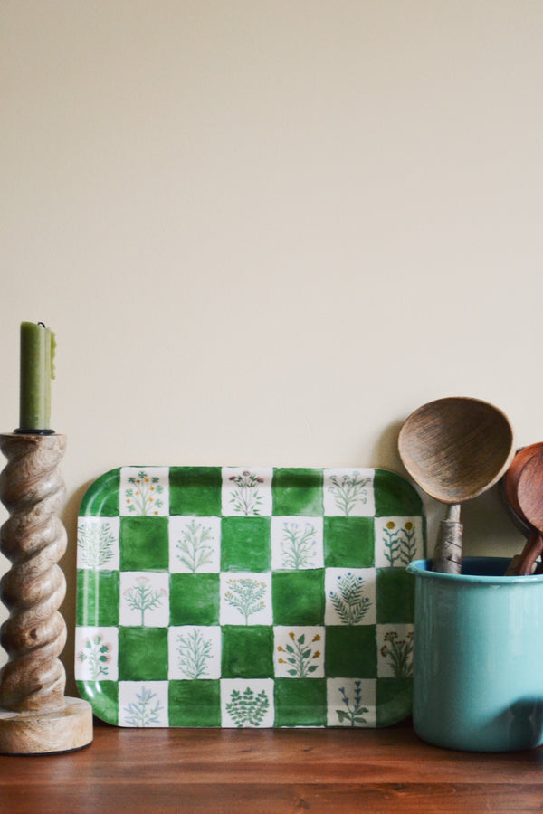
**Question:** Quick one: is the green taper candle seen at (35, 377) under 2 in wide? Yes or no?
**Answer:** Yes.

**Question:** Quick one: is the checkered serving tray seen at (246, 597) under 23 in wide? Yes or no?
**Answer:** Yes.

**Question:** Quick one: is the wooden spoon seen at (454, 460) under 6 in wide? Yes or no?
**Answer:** Yes.

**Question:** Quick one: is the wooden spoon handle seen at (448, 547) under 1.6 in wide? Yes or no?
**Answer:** Yes.

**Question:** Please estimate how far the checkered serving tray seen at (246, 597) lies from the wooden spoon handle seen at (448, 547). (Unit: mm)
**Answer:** 166 mm.

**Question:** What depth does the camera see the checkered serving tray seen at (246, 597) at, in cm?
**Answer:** 99.9 cm.

